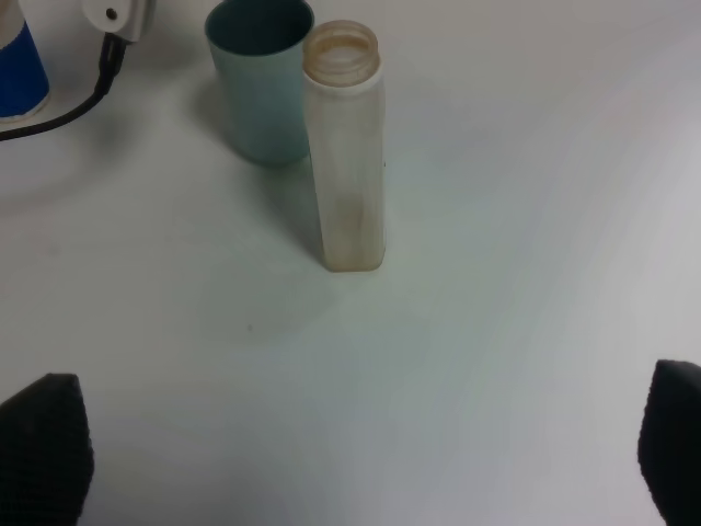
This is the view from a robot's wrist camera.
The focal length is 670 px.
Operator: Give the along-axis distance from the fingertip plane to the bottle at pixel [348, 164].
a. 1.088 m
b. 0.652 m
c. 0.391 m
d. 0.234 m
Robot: d. 0.234 m
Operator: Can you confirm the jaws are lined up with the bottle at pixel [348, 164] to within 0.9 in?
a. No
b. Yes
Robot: b. Yes
